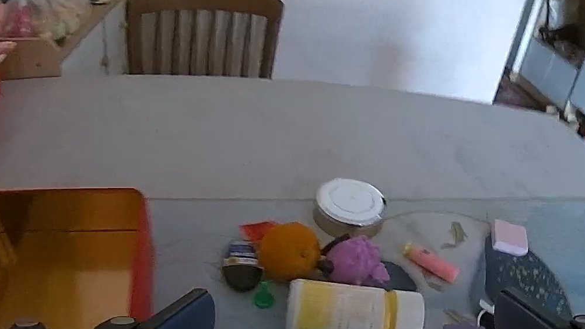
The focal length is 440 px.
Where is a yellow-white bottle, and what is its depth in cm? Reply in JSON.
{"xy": [322, 308], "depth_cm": 32.3}
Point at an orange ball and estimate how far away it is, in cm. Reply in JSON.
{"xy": [290, 248], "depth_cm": 36.3}
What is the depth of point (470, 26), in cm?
141.8
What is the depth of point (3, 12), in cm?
47.7
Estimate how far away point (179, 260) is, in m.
0.383
